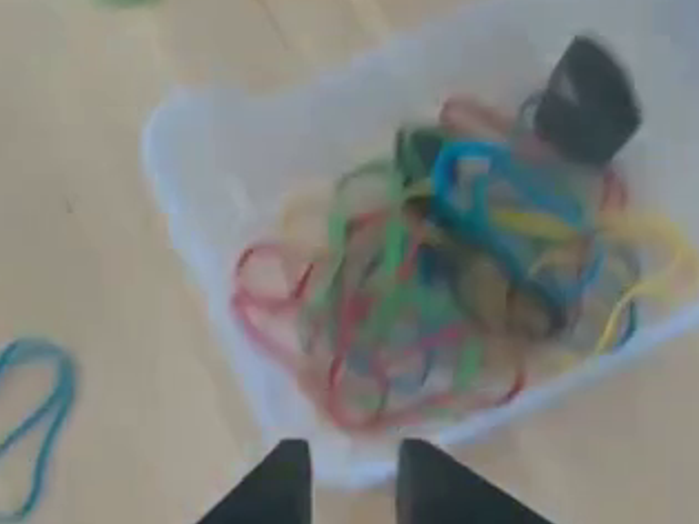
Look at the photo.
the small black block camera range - 274 mm
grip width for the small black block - 40 mm
